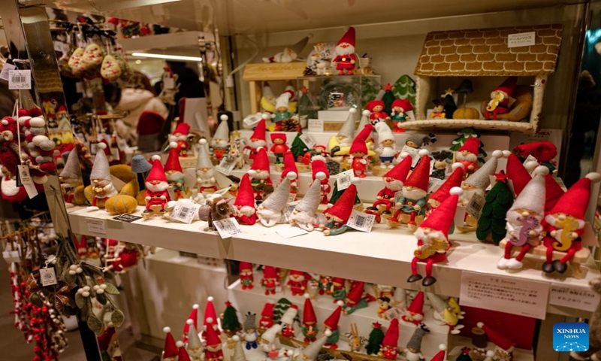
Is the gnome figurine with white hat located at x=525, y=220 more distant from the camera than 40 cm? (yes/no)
Yes.

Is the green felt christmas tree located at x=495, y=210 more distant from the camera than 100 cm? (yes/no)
No.

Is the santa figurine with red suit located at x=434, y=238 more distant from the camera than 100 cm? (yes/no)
No.

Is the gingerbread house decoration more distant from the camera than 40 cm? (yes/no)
Yes.

